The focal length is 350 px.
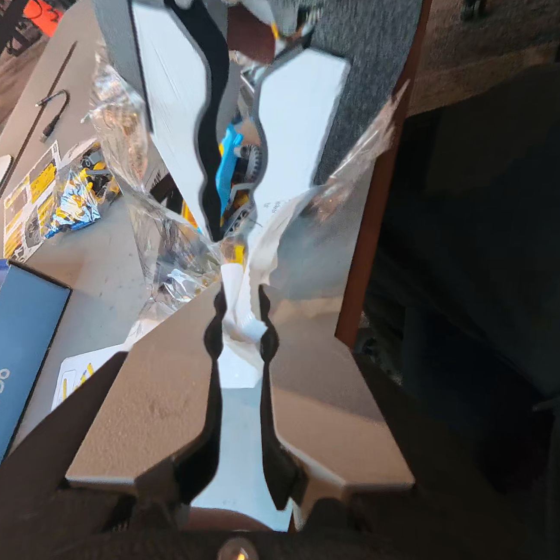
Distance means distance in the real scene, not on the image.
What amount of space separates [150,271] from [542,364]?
0.261 m

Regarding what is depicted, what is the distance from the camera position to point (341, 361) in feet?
0.303

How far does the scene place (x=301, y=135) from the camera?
12.2 centimetres

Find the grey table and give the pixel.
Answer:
[97,255]

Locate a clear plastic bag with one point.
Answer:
(169,246)

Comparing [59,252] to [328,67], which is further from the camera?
[59,252]

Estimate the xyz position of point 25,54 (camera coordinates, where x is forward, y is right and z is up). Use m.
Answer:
(3.932, -2.899, 2.511)

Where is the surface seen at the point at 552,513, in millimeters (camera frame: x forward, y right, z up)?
(208, 158, -139)

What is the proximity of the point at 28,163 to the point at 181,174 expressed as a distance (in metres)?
0.513

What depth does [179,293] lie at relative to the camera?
0.576ft

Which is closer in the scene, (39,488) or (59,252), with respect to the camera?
(39,488)

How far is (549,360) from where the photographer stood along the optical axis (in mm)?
240

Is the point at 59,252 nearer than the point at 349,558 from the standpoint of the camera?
No

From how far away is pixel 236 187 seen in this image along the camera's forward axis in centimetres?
21.0

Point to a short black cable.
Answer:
(51,128)

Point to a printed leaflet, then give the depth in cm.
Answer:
[26, 201], 45.2 cm

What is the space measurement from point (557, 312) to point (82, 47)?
2.421 feet

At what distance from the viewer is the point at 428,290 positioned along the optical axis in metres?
0.324

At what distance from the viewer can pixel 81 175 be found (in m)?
0.345

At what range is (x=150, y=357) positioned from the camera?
3.44 inches

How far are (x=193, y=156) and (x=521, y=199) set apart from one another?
230mm
